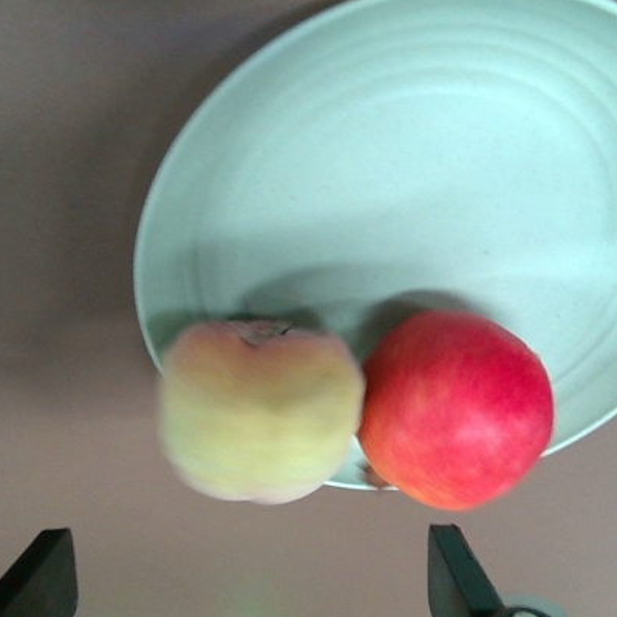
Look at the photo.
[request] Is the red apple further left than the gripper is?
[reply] no
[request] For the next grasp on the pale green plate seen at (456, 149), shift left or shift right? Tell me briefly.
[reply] Right.
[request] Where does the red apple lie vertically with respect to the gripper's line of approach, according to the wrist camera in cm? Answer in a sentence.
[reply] Shift 2.0 cm up to line up.
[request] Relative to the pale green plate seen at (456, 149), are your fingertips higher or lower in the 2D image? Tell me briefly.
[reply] In the 2D image, the fingertips appear lower than the pale green plate seen at (456, 149).
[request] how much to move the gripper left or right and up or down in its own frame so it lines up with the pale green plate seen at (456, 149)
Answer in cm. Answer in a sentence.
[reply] It's 7.3 cm right and 11.6 cm up.
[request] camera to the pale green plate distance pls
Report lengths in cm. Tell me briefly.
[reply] About 22.0 cm.
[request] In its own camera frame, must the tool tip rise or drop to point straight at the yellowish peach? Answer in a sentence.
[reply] I'd say up.
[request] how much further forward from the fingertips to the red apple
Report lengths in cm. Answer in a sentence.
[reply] It's 5.9 cm.
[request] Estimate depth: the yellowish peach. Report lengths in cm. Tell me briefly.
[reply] 21.4 cm, roughly.
